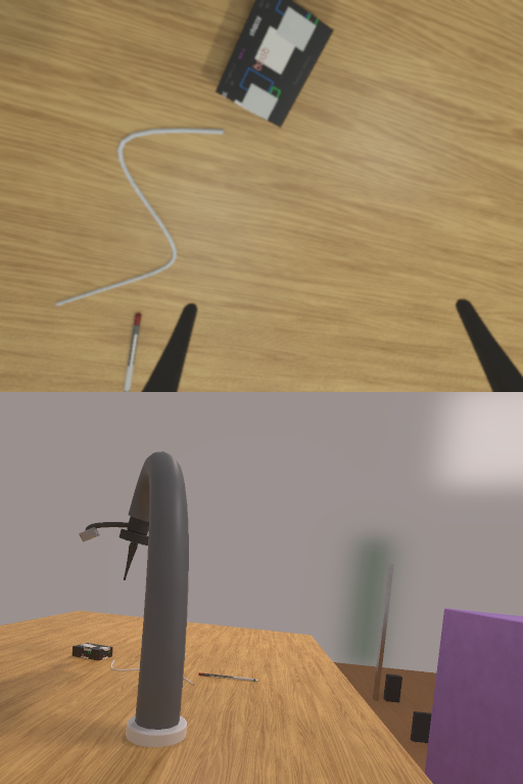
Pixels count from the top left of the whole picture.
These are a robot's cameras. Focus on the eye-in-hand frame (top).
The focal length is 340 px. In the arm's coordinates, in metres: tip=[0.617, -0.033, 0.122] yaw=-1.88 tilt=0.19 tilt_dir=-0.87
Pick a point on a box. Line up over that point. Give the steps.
Box: at (273, 58)
Spot straight below the gripper: (281, 136)
Gap right in the image ≈ -0.006 m
Gap up in the image ≈ 0.065 m
Image right, in the arm's axes = (cos(yaw), sin(yaw)) = (cos(-1.88), sin(-1.88)) = (-0.304, -0.953)
Image up, in the arm's axes = (-sin(yaw), cos(yaw)) = (0.953, -0.304)
Move = gap right · image right + gap up · image up = -0.006 · (-0.304, -0.953) + 0.065 · (0.953, -0.304) = (0.064, -0.014) m
Target = tip + move = (0.617, -0.033) + (0.064, -0.014) = (0.681, -0.047) m
Distance to move = √(0.064² + (-0.014)²) = 0.066 m
Lined up before moving (within 0.02 m)? 0.066 ≥ 0.02, so no
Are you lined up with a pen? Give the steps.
Pen: at (132, 352)
Spot straight below the gripper: (281, 136)
Gap right in the image ≈ -0.192 m
Gap up in the image ≈ -0.250 m
Image right, in the arm's axes = (cos(yaw), sin(yaw)) = (cos(-1.88), sin(-1.88)) = (-0.304, -0.953)
Image up, in the arm's axes = (-sin(yaw), cos(yaw)) = (0.953, -0.304)
Move = gap right · image right + gap up · image up = -0.192 · (-0.304, -0.953) + (-0.250) · (0.953, -0.304) = (-0.180, 0.259) m
Target = tip + move = (0.617, -0.033) + (-0.180, 0.259) = (0.437, 0.226) m
Distance to move = √((-0.180)² + 0.259²) = 0.315 m
Lined up (within 0.02 m)? 0.315 ≥ 0.02, so no
